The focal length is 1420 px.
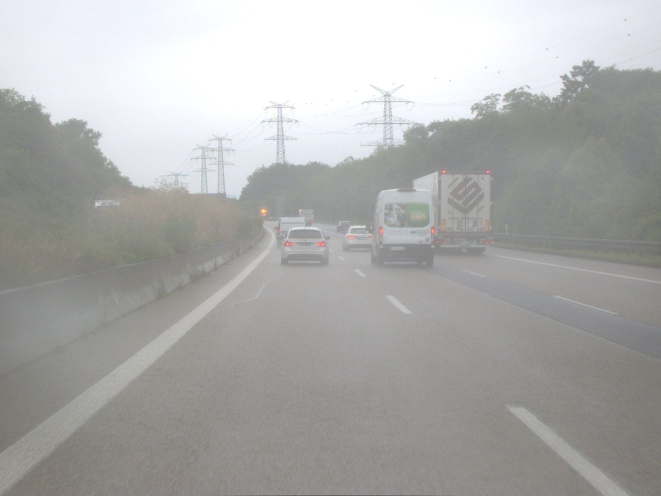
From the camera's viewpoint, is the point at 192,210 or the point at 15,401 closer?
the point at 15,401

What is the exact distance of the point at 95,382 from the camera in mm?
13144

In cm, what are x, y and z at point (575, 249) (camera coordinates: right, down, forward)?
(1133, 4, 6553)

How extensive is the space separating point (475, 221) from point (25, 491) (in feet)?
193

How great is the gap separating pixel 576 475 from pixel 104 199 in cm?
2400

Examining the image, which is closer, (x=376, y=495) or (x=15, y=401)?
(x=376, y=495)

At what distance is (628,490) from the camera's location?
8.16m

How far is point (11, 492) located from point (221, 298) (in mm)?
20072

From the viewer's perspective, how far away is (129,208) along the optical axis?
32.2 meters

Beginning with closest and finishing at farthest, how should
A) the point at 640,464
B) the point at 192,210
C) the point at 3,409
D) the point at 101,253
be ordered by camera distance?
1. the point at 640,464
2. the point at 3,409
3. the point at 101,253
4. the point at 192,210

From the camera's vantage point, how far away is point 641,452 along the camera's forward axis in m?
9.60

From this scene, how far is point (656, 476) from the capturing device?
8.69 m

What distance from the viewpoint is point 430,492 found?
8.02 m

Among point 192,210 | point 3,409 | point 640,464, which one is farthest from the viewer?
point 192,210

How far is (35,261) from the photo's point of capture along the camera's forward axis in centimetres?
1748

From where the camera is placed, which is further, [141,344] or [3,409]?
[141,344]

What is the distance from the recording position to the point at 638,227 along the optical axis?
6892cm

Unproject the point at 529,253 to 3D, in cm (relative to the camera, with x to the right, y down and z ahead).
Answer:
(929, 24, 6605)

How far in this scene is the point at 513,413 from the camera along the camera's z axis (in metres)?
11.4

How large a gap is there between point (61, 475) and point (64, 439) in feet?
4.25

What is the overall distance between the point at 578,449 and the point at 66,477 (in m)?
3.49

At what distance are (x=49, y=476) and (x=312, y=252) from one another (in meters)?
41.8

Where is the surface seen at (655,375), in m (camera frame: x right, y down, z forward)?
(3.32, 1.29, 14.47)
